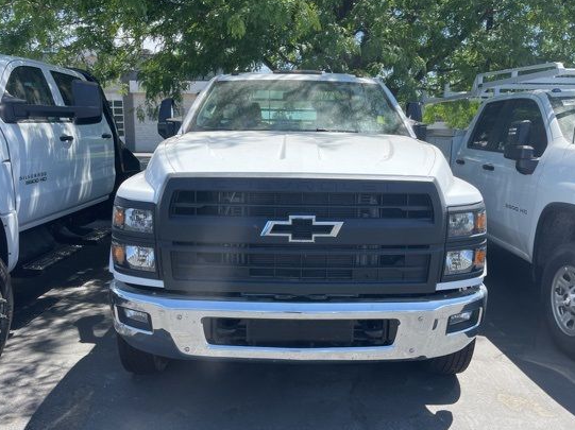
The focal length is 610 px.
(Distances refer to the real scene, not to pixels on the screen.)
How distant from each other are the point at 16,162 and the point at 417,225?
3.20 metres

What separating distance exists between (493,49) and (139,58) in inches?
219

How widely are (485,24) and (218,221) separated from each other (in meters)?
7.74

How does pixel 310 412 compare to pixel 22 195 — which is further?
pixel 22 195

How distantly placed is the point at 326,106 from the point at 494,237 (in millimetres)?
2466

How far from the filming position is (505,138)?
6.18 m

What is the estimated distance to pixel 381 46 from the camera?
8.03 meters

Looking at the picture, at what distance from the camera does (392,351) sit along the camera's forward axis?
3.27 meters

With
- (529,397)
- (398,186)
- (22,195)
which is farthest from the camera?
(22,195)

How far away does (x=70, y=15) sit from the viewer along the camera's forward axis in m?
8.52

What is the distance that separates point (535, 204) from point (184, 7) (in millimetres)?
4813

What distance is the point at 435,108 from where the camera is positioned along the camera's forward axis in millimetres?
13550

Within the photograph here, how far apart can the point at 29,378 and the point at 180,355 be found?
1454mm

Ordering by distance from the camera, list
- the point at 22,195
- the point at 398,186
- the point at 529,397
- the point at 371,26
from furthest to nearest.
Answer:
the point at 371,26 → the point at 22,195 → the point at 529,397 → the point at 398,186

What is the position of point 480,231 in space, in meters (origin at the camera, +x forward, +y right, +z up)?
(3.43, 1.10, -0.10)

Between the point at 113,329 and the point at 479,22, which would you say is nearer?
the point at 113,329

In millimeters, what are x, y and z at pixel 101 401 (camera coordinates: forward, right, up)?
(3802, -1163, -1171)

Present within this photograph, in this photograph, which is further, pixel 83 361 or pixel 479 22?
pixel 479 22

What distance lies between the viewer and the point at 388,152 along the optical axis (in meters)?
3.84

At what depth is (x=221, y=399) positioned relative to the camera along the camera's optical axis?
3812mm

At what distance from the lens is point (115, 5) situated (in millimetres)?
6902

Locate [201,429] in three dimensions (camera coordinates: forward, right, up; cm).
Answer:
(347, -49, -123)

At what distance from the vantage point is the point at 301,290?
3260 millimetres
